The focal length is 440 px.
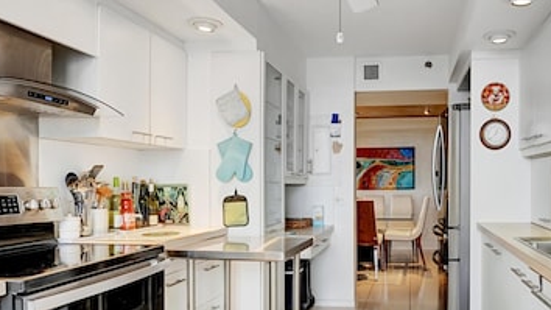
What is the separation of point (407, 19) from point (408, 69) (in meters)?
1.00

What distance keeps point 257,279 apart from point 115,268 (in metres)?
1.40

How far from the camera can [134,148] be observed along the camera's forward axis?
10.5ft

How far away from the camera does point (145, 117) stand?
9.33 feet

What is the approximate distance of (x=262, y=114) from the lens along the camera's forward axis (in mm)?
3229

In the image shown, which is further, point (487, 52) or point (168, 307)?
point (487, 52)

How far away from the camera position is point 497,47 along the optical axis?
118 inches

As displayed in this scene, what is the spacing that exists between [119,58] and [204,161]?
92 centimetres

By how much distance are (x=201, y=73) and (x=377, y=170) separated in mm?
4940

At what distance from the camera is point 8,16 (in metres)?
2.01

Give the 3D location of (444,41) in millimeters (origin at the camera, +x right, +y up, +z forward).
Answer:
(1505, 1013, 3737)

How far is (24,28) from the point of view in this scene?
210 centimetres

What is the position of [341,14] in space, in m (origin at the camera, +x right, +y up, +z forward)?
(0.51, 1.05, 3.31)

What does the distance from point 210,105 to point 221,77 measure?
0.70 ft

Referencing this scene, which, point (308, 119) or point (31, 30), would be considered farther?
point (308, 119)

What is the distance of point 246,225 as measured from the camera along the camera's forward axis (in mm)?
3188

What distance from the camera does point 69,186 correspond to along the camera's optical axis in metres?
2.66

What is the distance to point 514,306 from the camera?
1.97 metres

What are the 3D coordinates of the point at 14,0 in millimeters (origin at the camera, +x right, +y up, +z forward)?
(-1024, 620, 2031)

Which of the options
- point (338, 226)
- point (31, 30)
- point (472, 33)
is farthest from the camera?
point (338, 226)

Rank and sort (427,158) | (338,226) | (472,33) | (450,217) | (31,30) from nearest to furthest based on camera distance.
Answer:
(31,30)
(472,33)
(450,217)
(338,226)
(427,158)

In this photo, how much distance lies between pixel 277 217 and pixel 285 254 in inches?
60.1

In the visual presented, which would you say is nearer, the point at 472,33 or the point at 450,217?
the point at 472,33
